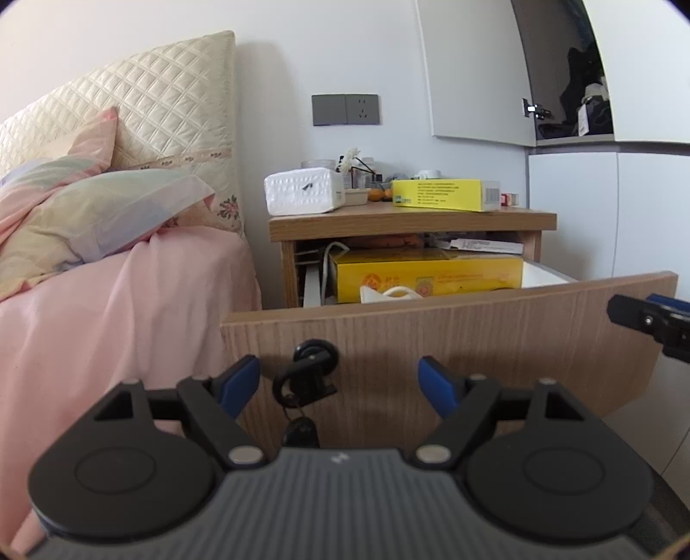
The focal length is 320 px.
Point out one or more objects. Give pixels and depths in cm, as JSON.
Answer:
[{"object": "drawer", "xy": [475, 340], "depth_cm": 14.9}, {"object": "nightstand", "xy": [410, 220], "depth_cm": 35.7}, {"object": "smaller yellow box", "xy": [444, 194], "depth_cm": 38.8}, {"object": "big yellow box", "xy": [427, 274], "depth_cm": 37.8}, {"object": "tissue pack", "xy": [302, 192], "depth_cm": 38.5}]

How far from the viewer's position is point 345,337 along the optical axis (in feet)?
0.483

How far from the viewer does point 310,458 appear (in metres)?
0.059

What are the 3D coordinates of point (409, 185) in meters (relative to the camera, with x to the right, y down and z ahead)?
(0.096, -0.146, 0.435)

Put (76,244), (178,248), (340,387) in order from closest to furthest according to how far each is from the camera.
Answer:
(340,387)
(76,244)
(178,248)

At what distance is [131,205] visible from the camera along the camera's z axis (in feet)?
1.098

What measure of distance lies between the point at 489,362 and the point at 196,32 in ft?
3.170

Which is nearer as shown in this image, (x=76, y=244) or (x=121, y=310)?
(x=121, y=310)

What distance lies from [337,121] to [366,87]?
12.6cm

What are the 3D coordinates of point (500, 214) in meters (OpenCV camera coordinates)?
(0.200, -0.092, 0.364)

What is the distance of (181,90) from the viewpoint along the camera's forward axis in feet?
1.742

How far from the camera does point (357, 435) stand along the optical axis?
0.158m

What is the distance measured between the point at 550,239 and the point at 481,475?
0.912 m

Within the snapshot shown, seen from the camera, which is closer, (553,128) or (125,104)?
(125,104)

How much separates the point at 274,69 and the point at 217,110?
0.212 meters

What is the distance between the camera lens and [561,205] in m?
0.684

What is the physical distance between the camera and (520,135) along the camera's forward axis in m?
0.745

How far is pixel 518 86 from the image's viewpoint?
69.7cm
